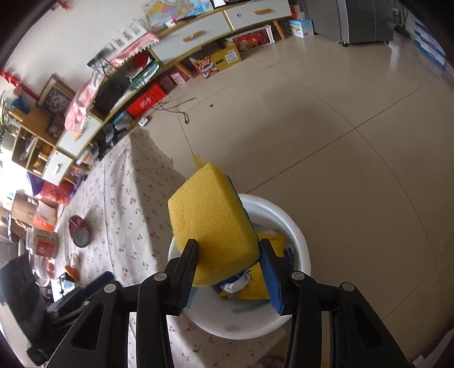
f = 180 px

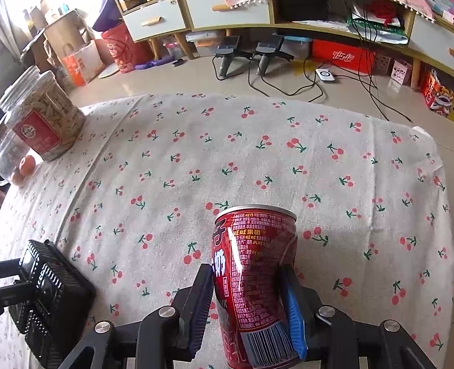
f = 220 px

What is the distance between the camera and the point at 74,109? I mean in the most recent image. The point at 74,109 sits about 29.5 centimeters away.
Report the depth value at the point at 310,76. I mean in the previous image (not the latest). Maybe 61.9 centimeters.
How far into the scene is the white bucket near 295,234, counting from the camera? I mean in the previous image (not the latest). The depth is 17.5 centimeters.
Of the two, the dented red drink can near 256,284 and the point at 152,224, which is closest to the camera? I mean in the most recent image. the dented red drink can near 256,284
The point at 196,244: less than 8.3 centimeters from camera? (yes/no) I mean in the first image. No
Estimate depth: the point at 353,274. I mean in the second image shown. Somewhere near 12.2 centimeters.
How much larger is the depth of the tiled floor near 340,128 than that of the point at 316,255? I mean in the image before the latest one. Around 7.9 centimeters, I think.
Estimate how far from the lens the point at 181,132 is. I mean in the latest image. Depth: 23.0 centimeters.
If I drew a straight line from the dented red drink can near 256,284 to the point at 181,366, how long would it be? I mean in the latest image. ~9.9 centimeters
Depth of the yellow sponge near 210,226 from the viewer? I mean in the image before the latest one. Roughly 11.9 centimeters.
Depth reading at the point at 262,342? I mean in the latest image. Roughly 7.4 centimeters.
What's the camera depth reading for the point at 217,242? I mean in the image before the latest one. Its depth is about 11.3 centimeters.
